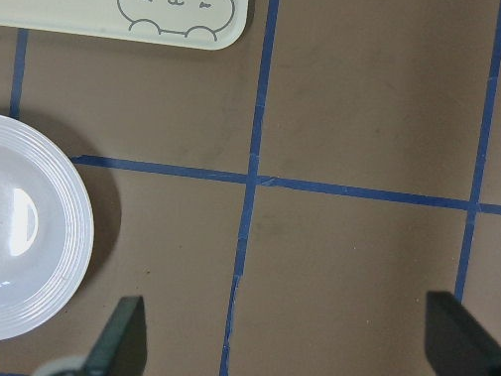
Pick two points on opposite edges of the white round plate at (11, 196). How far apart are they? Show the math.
Actual span ≈ 21.7 cm
Edges: (11, 119), (11, 337)
Span in pixels = 337 - 119 = 218 px
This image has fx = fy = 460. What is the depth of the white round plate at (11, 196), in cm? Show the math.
Depth = focal length * actual span / span in pixels = 460 * 21.7 / 218 = 45.8 cm
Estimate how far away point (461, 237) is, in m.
0.494
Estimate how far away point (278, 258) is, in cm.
48.7
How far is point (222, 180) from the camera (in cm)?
47.9
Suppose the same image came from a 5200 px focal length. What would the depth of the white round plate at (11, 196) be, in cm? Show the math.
Depth = focal length * actual span / span in pixels = 5200 * 21.7 / 218 = 517.6 cm
